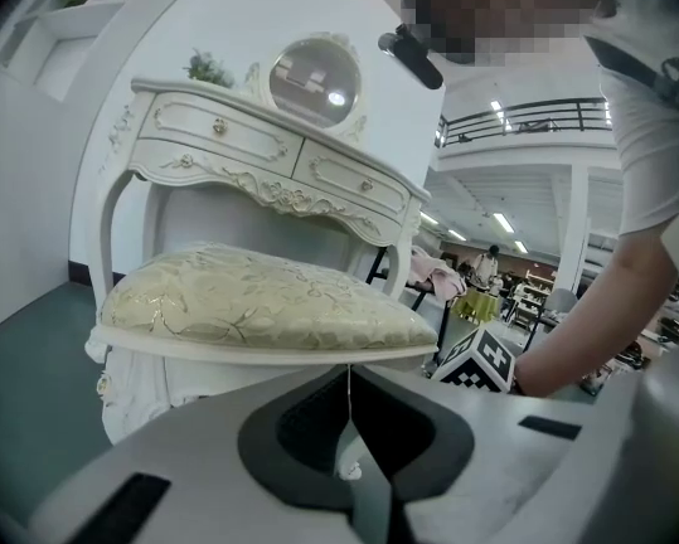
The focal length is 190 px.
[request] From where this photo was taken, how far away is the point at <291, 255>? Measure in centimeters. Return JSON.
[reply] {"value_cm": 94.0}
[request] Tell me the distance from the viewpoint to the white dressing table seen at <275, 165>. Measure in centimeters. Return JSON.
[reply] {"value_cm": 43.7}
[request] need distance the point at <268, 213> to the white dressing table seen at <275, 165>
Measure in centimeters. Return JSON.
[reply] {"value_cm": 43.0}
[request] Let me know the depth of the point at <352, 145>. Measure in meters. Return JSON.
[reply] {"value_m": 0.476}
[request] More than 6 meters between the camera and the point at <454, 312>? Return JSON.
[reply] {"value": false}
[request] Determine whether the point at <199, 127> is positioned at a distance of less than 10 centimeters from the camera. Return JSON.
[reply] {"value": false}
